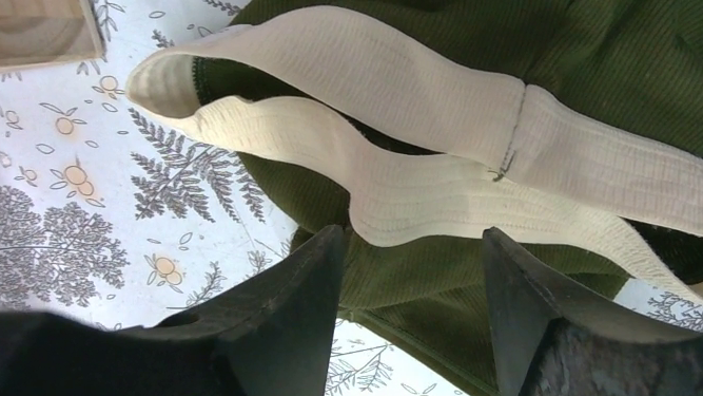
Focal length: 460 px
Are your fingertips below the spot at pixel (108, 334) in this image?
no

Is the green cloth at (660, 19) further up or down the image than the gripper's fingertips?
up

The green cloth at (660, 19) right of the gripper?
yes

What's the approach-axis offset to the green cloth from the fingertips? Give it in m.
0.059

